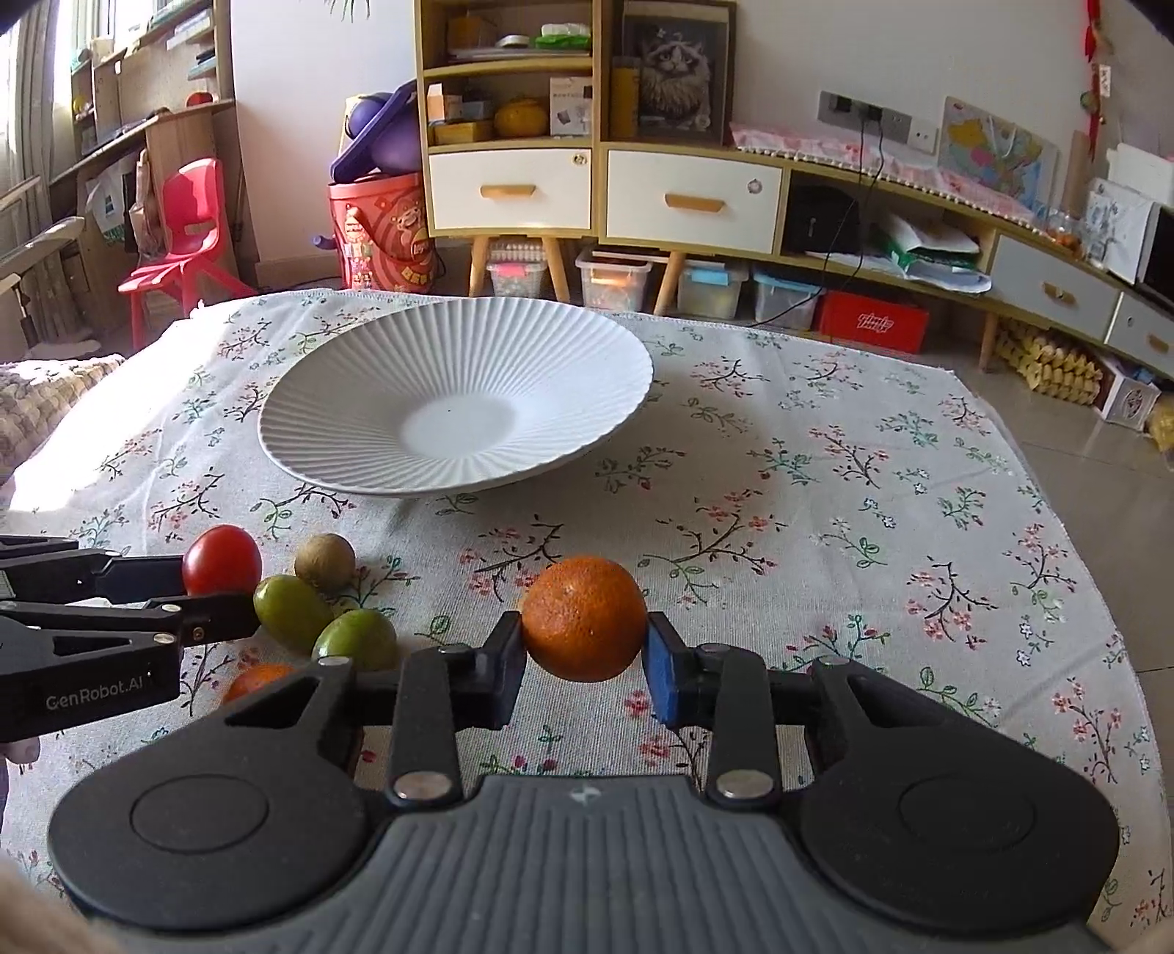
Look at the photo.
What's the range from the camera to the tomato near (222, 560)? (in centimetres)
17.6 centimetres from the camera.
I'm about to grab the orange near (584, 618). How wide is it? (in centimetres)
My estimate is 3.1 centimetres.
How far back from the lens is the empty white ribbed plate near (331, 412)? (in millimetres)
276 millimetres from the camera.
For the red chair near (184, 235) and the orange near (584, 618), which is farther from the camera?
That's the red chair.
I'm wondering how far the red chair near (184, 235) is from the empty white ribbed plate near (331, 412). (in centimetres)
I'd say 147.5 centimetres.
